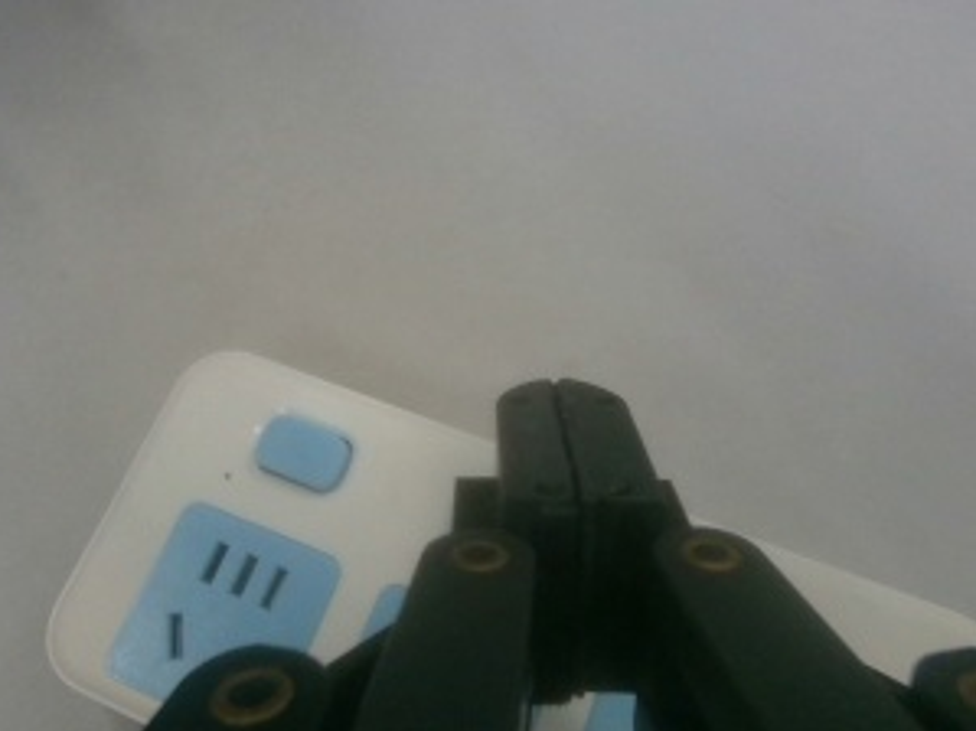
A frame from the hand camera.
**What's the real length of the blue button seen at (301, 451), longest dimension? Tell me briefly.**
The longest side of the blue button seen at (301, 451) is approximately 1.8 cm.

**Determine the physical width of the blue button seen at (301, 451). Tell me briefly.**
The blue button seen at (301, 451) is approximately 1.2 cm in width.

